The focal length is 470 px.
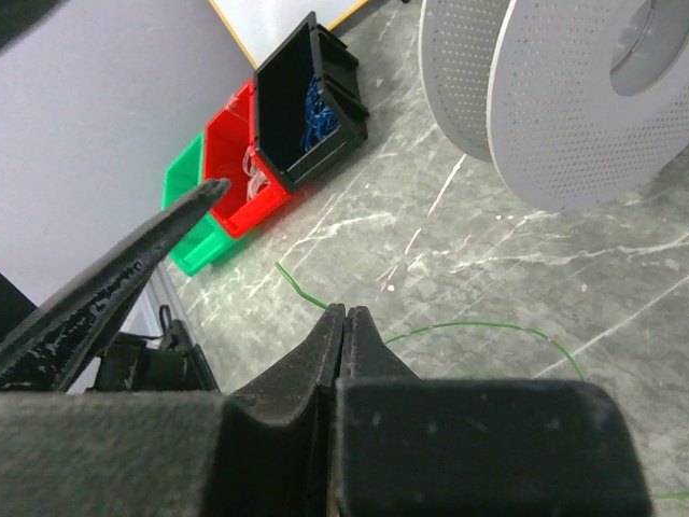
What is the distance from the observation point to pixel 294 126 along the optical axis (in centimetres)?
61.0

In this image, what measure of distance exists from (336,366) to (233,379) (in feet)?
1.761

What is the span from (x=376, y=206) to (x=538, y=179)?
10.07 inches

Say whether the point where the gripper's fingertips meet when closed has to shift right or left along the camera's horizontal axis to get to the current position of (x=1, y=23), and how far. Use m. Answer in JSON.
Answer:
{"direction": "left", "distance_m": 0.073}

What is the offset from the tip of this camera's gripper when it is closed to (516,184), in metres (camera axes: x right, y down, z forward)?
(0.090, -0.057, 0.095)

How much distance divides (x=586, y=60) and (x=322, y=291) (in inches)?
14.18

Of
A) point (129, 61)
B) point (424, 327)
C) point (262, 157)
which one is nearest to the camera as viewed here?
point (424, 327)

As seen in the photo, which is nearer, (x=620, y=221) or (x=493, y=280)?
(x=620, y=221)

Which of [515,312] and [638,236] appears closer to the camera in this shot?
[638,236]

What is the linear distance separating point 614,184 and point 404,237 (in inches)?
8.06

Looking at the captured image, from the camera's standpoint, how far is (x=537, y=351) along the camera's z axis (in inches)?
12.80

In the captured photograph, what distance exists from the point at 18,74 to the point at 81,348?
724mm

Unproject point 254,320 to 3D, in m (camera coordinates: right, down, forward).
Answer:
(-0.113, 0.078, 0.599)

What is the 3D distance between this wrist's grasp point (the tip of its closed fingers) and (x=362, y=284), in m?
0.326

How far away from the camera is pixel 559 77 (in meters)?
0.211

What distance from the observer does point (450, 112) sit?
0.273 metres

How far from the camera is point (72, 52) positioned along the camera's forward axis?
2.238 ft

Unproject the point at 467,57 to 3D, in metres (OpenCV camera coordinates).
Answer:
(0.068, -0.111, 0.254)

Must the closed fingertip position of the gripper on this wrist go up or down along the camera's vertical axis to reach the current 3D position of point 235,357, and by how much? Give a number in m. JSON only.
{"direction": "down", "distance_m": 0.109}

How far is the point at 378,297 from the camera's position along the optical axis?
45.3cm

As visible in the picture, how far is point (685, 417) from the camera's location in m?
0.253

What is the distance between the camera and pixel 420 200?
0.449m

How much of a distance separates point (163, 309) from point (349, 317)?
712 mm

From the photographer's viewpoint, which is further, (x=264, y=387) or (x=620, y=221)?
(x=620, y=221)

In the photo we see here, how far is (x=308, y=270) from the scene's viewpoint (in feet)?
1.794

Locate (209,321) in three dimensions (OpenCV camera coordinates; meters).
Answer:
(-0.194, 0.091, 0.684)

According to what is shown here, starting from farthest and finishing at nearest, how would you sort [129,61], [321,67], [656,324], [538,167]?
[129,61] → [321,67] → [656,324] → [538,167]
